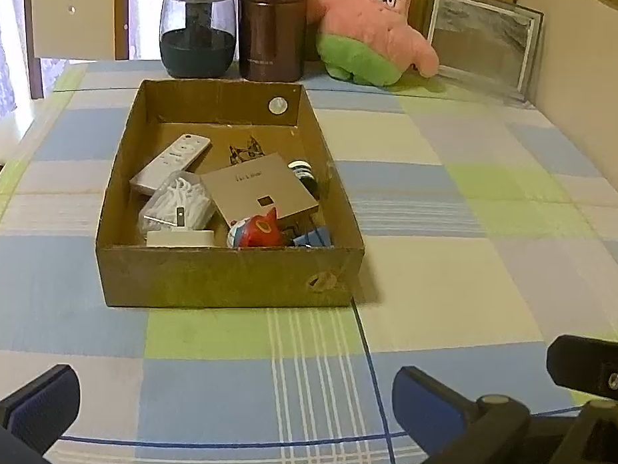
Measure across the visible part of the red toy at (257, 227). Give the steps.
Physical span ≈ 3.9 cm
Endpoints: (230, 229), (278, 226)
Apparent span = √((278 - 230)² + (229 - 226)²) = 48 px
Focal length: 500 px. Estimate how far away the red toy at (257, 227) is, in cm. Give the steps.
Distance = focal length · physical span / apparent span = 500 · 3.9 / 48 = 40.6 cm
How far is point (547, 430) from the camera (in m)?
0.078
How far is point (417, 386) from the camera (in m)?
0.117
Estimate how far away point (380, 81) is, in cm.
76.0
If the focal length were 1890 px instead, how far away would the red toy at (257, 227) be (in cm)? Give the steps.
Distance = focal length · physical span / apparent span = 1890 · 3.9 / 48 = 153.6 cm
